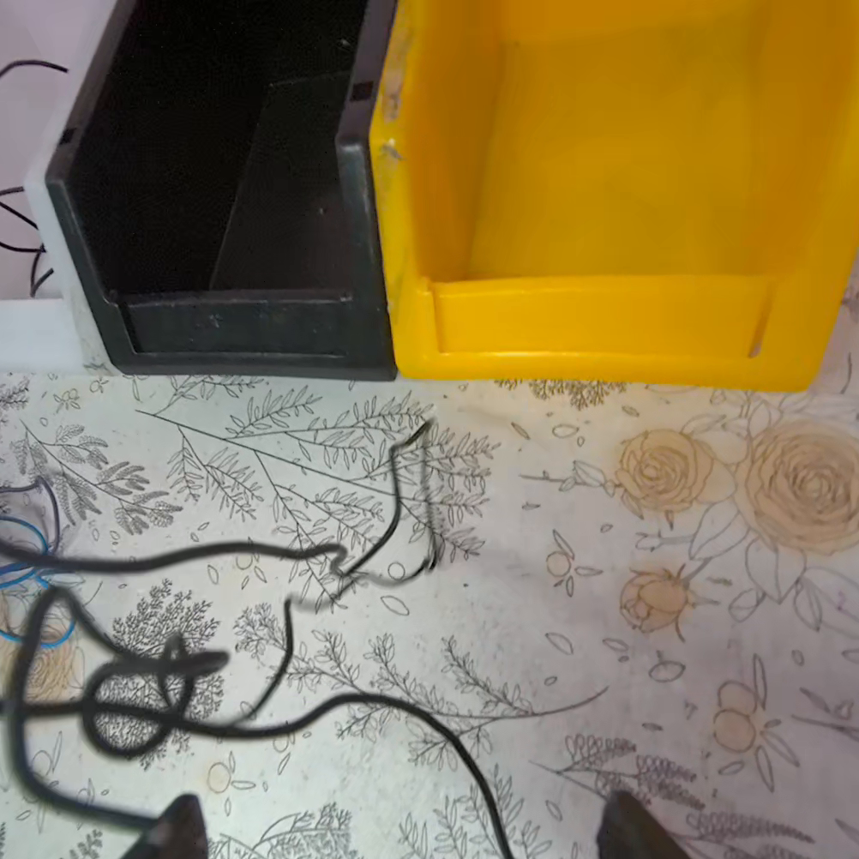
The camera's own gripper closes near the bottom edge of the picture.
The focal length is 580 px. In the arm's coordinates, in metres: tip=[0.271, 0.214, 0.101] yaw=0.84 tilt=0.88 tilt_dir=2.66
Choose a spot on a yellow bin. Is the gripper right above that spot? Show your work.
Yellow bin: at (631, 159)
Spot straight below the gripper: (479, 789)
Offset right in the image: about 0.072 m
Offset up in the image: about 0.209 m
Image right, in the arm's axes = (cos(yaw), sin(yaw)) = (cos(0.84), sin(0.84)) = (0.667, 0.745)
Image up, in the arm's axes = (-sin(yaw), cos(yaw)) = (-0.745, 0.667)
Move = offset right * image right + offset up * image up = 0.072 * (0.667, 0.745) + 0.209 * (-0.745, 0.667) = (-0.108, 0.193) m
Goal = tip + move = (0.271, 0.214) + (-0.108, 0.193) = (0.163, 0.407) m
Length of the move = sqrt((-0.108)^2 + 0.193^2) = 0.221 m
Lined up (within 0.02 m)? 0.221 >= 0.02, so no
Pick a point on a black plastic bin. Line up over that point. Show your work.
Black plastic bin: at (208, 173)
Spot straight below the gripper: (479, 789)
Offset right in the image: about -0.106 m
Offset up in the image: about 0.237 m
Image right, in the arm's axes = (cos(yaw), sin(yaw)) = (cos(0.84), sin(0.84)) = (0.667, 0.745)
Image up, in the arm's axes = (-sin(yaw), cos(yaw)) = (-0.745, 0.667)
Move = offset right * image right + offset up * image up = -0.106 * (0.667, 0.745) + 0.237 * (-0.745, 0.667) = (-0.247, 0.079) m
Goal = tip + move = (0.271, 0.214) + (-0.247, 0.079) = (0.024, 0.293) m
Length of the move = sqrt((-0.247)^2 + 0.079^2) = 0.259 m
Lined up to begin with (within 0.02 m)? 0.259 >= 0.02, so no
